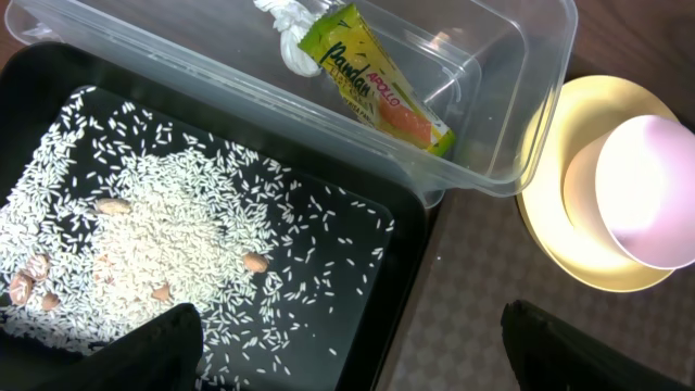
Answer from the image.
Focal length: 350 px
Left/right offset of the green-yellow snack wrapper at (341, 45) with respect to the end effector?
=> 0.5 cm left
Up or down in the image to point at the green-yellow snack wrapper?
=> up
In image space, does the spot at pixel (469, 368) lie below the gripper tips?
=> yes
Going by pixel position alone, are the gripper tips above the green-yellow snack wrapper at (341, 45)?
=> no
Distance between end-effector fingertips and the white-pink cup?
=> 31.3 cm
